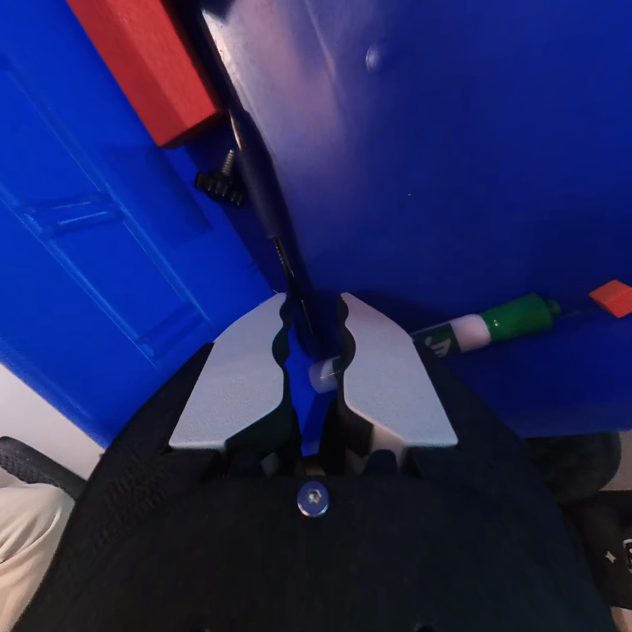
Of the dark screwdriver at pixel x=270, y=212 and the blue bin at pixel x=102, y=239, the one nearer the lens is the blue bin.
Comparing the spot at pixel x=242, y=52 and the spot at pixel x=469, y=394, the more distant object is the spot at pixel x=242, y=52.
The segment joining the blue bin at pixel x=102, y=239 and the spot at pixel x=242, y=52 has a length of 91 mm.
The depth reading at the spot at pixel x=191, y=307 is 109 mm.
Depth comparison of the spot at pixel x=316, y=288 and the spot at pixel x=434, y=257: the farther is the spot at pixel x=316, y=288.
